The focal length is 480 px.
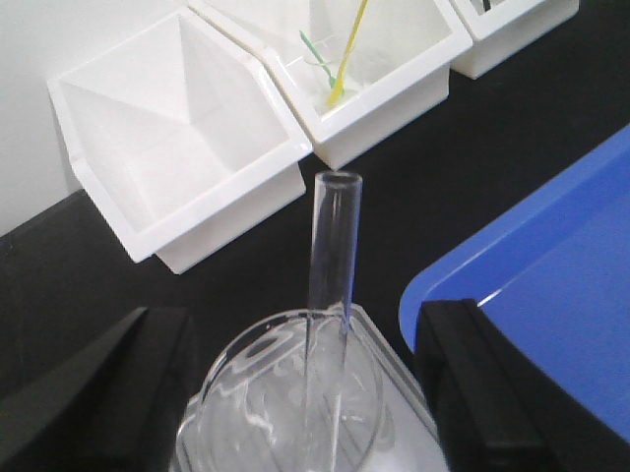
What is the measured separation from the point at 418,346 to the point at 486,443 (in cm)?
3.9

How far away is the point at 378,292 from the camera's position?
0.332m

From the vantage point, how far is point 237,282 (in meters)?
0.379

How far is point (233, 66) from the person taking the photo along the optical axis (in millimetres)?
395

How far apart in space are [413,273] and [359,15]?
0.219m

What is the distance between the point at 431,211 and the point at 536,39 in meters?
0.232

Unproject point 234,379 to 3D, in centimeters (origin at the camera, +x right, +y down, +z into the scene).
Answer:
(-3.1, 7.2, 21.3)

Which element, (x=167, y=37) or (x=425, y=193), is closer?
(x=425, y=193)

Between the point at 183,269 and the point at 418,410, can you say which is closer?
the point at 418,410

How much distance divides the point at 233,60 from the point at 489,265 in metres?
0.248

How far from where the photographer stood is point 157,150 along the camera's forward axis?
20.80 inches

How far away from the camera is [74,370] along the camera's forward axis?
82mm

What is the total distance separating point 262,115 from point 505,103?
21.0 cm

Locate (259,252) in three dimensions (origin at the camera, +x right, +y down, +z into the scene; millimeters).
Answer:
(-37, 30, 393)

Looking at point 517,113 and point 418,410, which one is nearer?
point 418,410

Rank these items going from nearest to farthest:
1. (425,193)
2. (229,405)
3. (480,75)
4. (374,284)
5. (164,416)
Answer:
(164,416) → (229,405) → (374,284) → (425,193) → (480,75)

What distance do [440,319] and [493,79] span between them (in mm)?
395

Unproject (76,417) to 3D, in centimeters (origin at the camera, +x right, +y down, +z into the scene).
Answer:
(-3.4, 3.0, 7.2)

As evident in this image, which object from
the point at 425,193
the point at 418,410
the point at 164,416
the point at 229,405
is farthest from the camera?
the point at 425,193

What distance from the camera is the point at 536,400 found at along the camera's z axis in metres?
0.082

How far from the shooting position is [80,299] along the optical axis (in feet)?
1.384

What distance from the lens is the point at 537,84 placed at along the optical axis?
423mm

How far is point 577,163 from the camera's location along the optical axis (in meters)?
0.310
